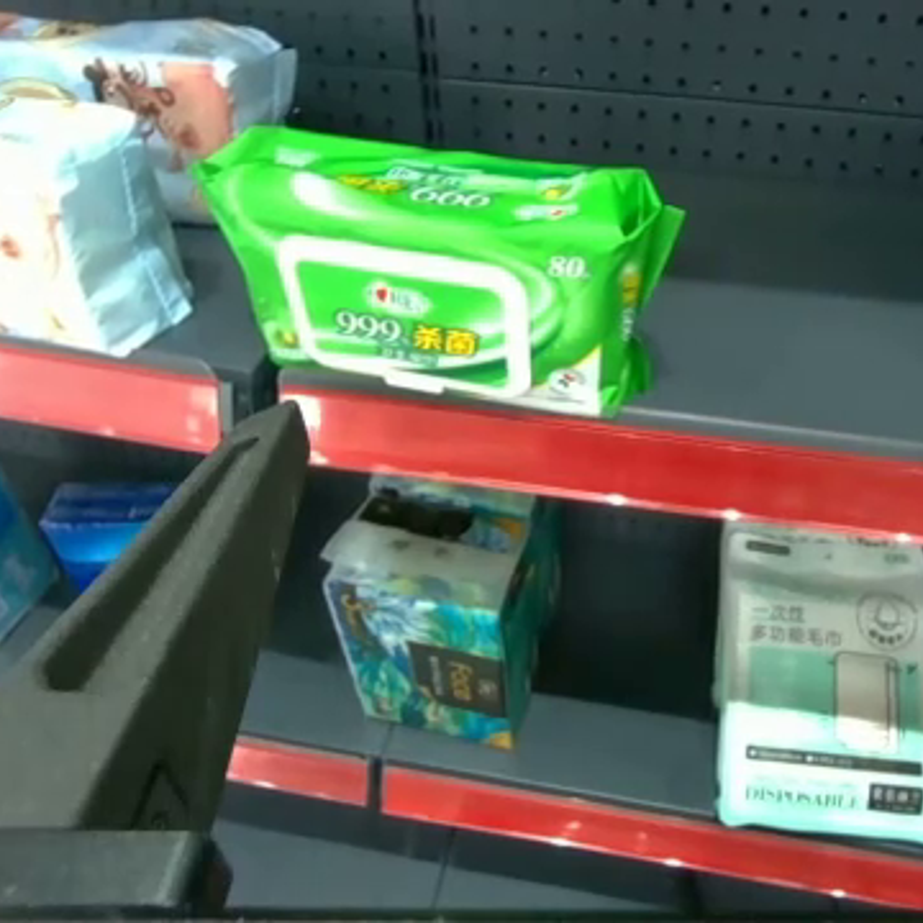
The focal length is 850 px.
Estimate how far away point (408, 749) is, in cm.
71.6
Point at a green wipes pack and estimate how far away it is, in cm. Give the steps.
Location: (444, 257)
Edges: (228, 247), (651, 297)
Apparent span = sqrt((651 - 228)^2 + (297 - 247)^2) = 426 px
True span ≈ 18.7 cm
Depth = focal length * true span / apparent span = 850 * 18.7 / 426 = 37.3 cm
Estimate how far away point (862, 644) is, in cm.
69.9
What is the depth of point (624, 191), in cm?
35.5
